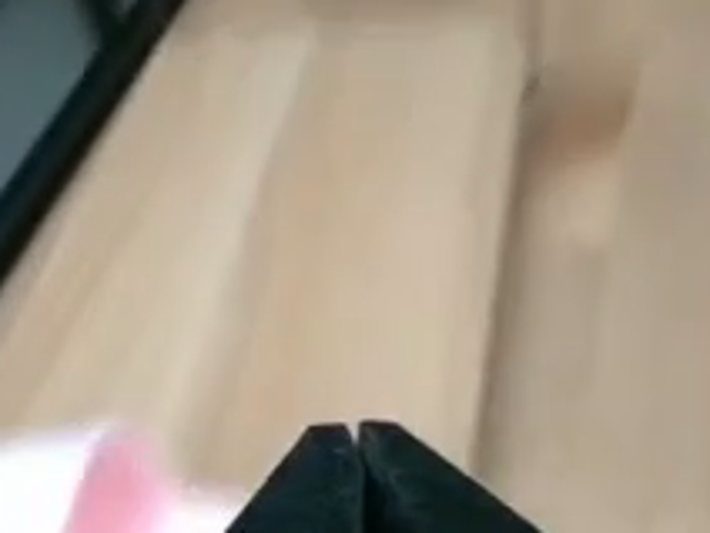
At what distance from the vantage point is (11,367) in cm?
44.4

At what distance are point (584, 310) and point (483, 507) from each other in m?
0.393

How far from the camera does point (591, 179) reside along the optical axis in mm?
530

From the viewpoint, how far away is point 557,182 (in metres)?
0.531

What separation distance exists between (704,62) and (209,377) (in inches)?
12.65

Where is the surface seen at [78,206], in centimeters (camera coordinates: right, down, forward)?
(-13.3, -2.9, 50.8)

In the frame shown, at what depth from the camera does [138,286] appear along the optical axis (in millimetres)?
463

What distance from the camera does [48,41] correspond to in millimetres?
2443

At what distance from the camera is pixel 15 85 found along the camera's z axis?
7.661 feet

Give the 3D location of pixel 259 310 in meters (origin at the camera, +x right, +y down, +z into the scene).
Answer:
(-0.040, 0.018, 0.442)

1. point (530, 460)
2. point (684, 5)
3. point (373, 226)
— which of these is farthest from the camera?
point (684, 5)

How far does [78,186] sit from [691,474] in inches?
12.91

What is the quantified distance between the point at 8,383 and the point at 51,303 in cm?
4.4

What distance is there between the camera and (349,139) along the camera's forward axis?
0.507m

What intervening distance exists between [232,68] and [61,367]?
0.200 meters

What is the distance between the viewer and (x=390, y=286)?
0.438 metres

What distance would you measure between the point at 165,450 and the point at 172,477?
1.2 centimetres

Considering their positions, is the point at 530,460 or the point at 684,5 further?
the point at 684,5

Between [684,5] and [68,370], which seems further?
[684,5]

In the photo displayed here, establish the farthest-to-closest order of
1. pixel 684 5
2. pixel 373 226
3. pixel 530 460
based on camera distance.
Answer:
1. pixel 684 5
2. pixel 373 226
3. pixel 530 460

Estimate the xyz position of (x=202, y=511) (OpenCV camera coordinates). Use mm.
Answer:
(-49, 78, 339)

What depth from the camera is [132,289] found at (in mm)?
464
